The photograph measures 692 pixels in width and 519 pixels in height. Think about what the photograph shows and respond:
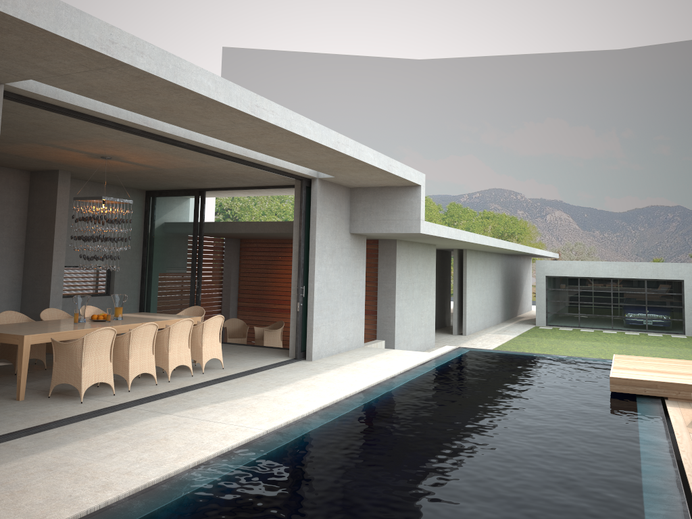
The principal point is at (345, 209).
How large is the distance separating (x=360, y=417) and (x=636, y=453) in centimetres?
283

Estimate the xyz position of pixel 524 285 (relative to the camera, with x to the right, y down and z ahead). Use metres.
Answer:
(9.59, 4.10, 32.16)

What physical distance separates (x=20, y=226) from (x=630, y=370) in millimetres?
10496

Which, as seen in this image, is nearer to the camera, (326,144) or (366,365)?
(326,144)

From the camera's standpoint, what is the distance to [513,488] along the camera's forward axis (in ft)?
15.5

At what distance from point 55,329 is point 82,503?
4065 millimetres

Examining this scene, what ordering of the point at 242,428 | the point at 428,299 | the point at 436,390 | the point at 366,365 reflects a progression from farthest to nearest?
the point at 428,299, the point at 366,365, the point at 436,390, the point at 242,428

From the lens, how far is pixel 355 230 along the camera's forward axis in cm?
1200

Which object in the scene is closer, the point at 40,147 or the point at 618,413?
the point at 618,413

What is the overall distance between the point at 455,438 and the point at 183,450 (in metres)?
2.66

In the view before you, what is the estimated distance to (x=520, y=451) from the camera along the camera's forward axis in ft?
18.6

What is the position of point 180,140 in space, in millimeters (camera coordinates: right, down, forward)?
(-2149, -896, 7735)

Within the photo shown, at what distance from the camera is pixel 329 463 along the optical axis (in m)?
5.21

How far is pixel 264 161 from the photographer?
9.25 m

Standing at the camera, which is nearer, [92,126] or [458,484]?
[458,484]

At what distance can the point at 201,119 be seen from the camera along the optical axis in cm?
656

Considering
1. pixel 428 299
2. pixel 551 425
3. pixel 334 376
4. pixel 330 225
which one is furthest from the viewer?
pixel 428 299

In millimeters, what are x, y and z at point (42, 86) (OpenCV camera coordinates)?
(-2916, -1179, 5746)

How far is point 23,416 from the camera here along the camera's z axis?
20.8 ft

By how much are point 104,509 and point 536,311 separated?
23.5 m

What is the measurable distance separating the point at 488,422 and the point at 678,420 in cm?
230

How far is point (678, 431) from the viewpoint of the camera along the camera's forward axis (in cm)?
651

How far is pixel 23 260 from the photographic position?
35.4 ft
